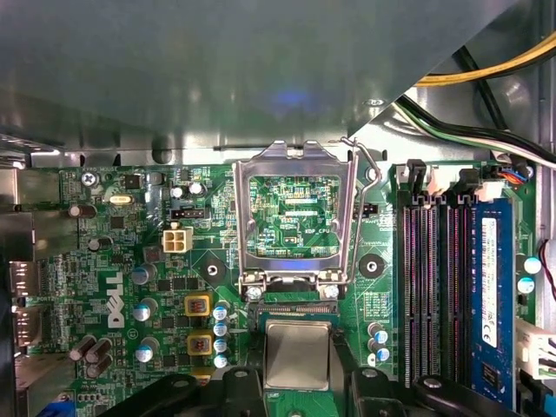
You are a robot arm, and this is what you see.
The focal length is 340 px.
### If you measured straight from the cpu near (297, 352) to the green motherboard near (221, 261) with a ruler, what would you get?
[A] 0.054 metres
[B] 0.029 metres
[A] 0.054 metres

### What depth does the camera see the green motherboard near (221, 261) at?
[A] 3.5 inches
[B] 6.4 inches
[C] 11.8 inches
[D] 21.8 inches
[B] 6.4 inches

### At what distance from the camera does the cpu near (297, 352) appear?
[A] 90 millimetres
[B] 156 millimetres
[B] 156 millimetres

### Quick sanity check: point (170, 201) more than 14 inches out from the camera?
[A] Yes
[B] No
[B] No

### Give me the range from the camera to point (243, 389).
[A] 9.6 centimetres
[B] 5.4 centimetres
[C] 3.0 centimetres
[A] 9.6 centimetres

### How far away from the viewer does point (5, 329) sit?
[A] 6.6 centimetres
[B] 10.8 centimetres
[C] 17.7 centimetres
[B] 10.8 centimetres

